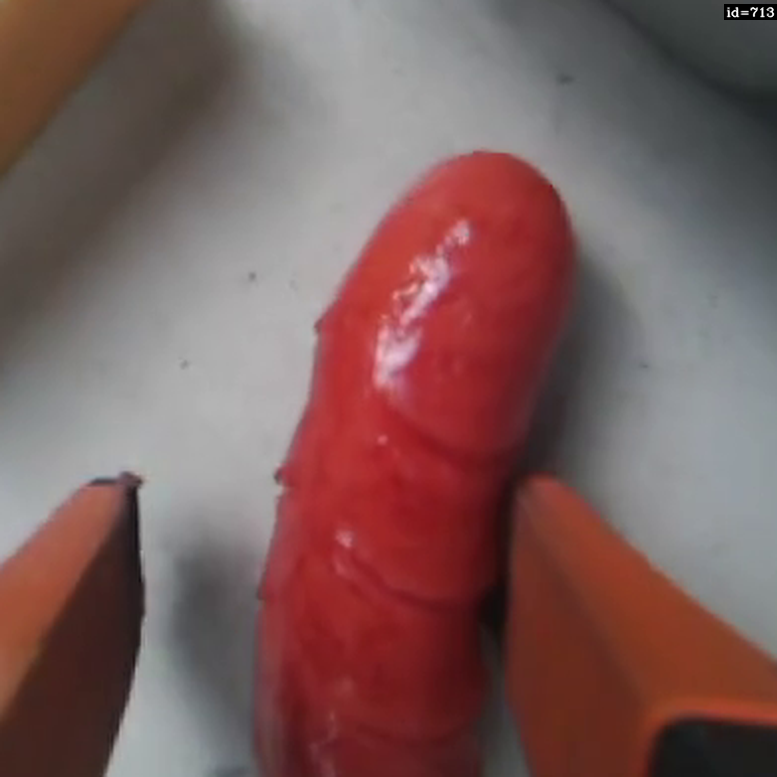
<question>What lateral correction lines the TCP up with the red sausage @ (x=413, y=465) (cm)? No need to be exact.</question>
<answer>right: 1 cm</answer>
